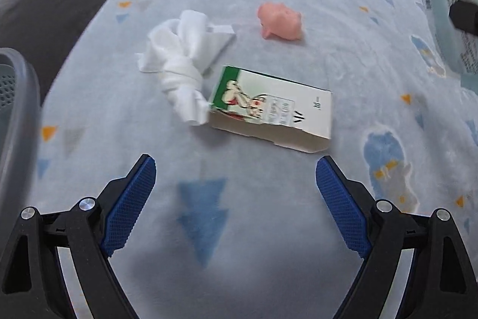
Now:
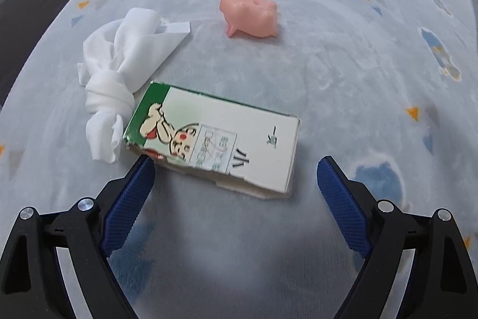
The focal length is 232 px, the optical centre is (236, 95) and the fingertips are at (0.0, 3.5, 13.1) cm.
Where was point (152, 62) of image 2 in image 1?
[211, 54]
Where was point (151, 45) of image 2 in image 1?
[209, 41]
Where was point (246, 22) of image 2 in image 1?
[281, 27]
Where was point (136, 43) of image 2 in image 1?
[198, 37]
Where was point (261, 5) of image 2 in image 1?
[291, 15]
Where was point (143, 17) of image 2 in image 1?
[197, 18]
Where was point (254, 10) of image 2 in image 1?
[288, 18]
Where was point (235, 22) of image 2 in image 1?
[271, 27]
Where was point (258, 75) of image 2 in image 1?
[292, 67]
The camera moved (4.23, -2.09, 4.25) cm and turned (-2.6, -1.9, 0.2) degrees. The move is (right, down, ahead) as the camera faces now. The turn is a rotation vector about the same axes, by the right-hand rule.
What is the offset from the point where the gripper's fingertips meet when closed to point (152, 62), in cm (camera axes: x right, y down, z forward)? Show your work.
Same point in image 1: (211, 54)
Lens distortion: small
Corrected for the turn = (211, 54) rotated by (2.6, 1.9, -0.2) degrees = (218, 43)
Disparity in x = 218 - 152 = 66 px
Pixels from centre = 218 - 236 = -18 px
Depth = (focal length · move right - pixels from centre · move ahead) / disparity = (232 · 4.23 - (-18) · 4.25) / 66 = (981.36 - (-76.5)) / 66 = 1057.86 / 66 = 16.0 cm
Right of the camera ≈ -6.2 cm
Down from the camera ≈ -2.4 cm
Offset = (right, down, depth) - fingertips = (-6.2, -2.4, 16.0) - (0.0, 3.5, 13.1) = (-6.2, -5.9, 2.9) cm
Would the fingertips close on that exact spot? no
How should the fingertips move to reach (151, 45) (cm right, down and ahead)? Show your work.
Same point in image 1: (209, 41)
Lens distortion: too large to triangulate
Estimated depth ≈ 15.1 cm
Right of the camera ≈ -5.9 cm
Down from the camera ≈ -3.5 cm
Offset = (right, down, depth) - fingertips = (-5.9, -3.5, 15.1) - (0.0, 3.5, 13.1) = (-5.9, -7.0, 2.0) cm
Would the fingertips close on that exact spot? no
